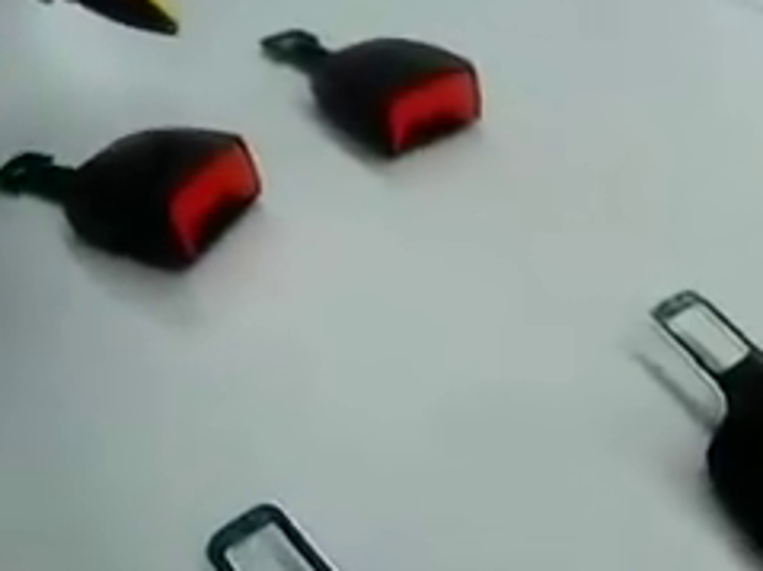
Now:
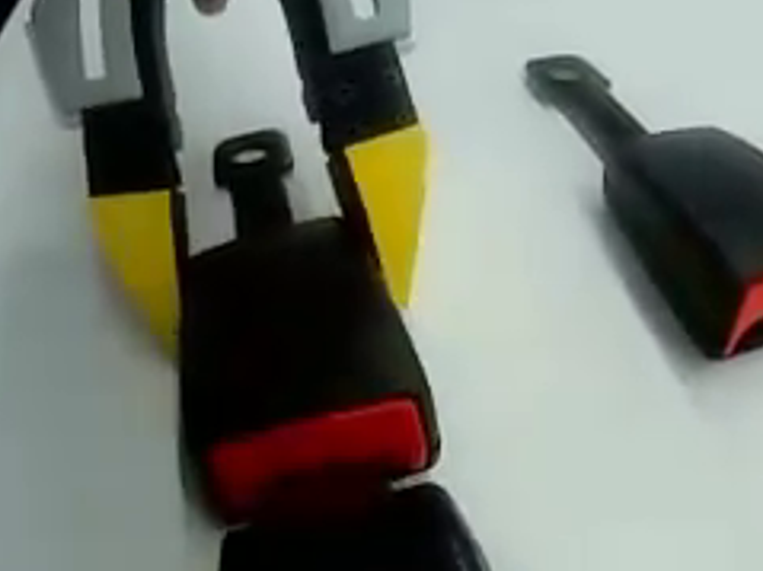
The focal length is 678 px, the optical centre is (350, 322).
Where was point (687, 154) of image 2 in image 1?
[358, 52]
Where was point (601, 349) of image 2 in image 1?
[318, 172]
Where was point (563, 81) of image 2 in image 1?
[287, 47]
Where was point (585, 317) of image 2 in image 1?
[306, 160]
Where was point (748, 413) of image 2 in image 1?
[420, 178]
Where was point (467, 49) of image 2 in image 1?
[216, 45]
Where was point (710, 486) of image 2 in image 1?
[399, 215]
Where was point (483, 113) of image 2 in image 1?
[232, 79]
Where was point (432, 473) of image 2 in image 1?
[223, 250]
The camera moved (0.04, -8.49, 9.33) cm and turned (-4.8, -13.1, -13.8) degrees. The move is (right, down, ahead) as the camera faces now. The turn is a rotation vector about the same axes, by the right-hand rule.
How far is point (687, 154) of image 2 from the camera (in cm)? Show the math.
In image 1: (358, 52)
Lens distortion: too large to triangulate
Estimated depth ≈ 17.5 cm
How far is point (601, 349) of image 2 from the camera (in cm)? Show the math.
In image 1: (318, 172)
Lens distortion: too large to triangulate
Estimated depth ≈ 16.8 cm
